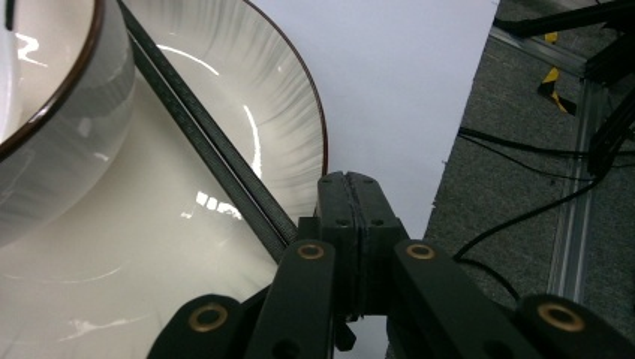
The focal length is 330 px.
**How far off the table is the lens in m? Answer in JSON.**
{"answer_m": 0.137}

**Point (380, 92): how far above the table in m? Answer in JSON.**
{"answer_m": 0.000}

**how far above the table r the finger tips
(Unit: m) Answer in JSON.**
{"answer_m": 0.030}

